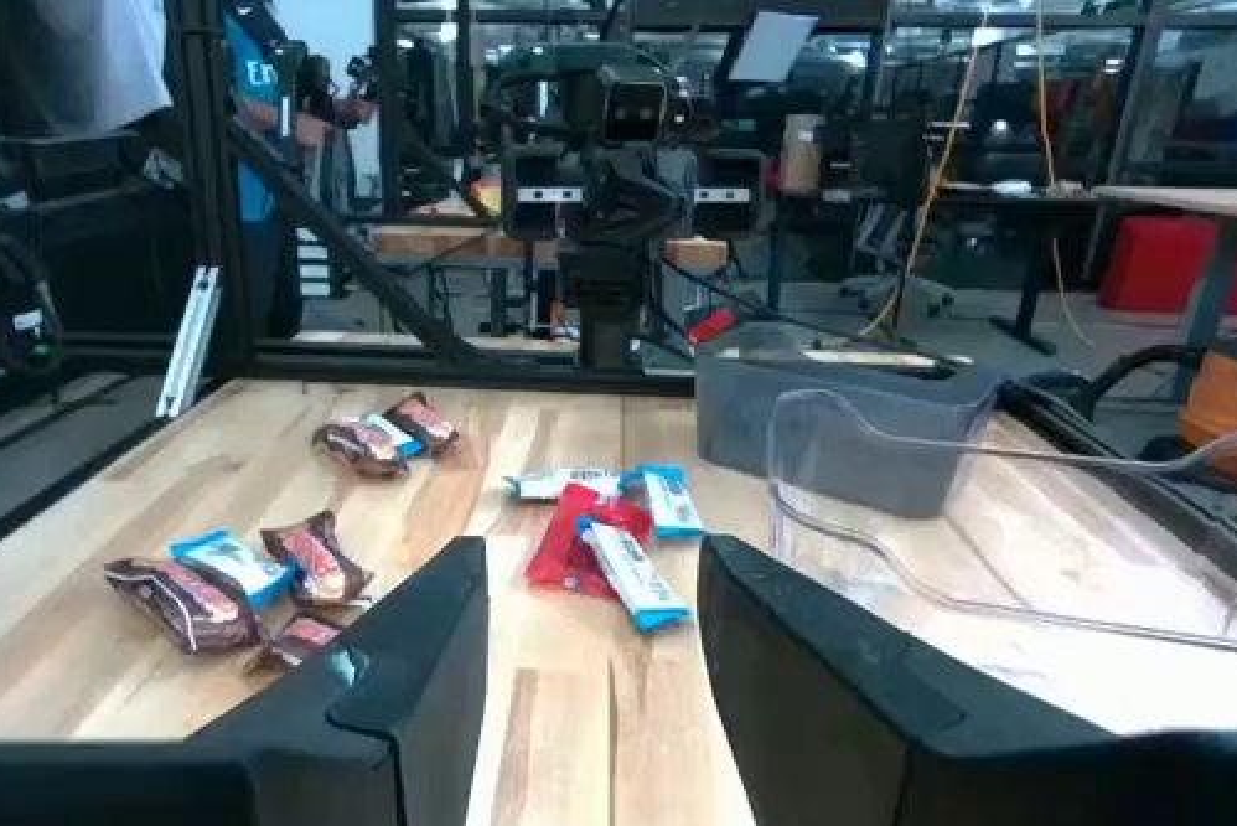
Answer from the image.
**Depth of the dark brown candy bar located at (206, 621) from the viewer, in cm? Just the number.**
37.5

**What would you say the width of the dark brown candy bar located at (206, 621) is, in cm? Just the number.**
2.8

